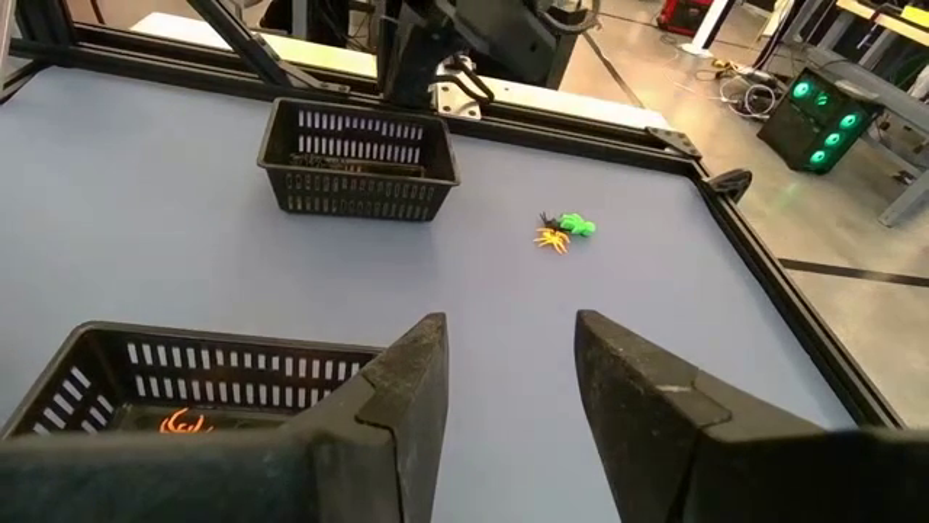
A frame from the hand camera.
The lateral offset of the orange spider at x=553, y=238 from the gripper fingertips is 74 mm to the right.
The orange spider at x=553, y=238 lies at roughly 441 mm from the camera.
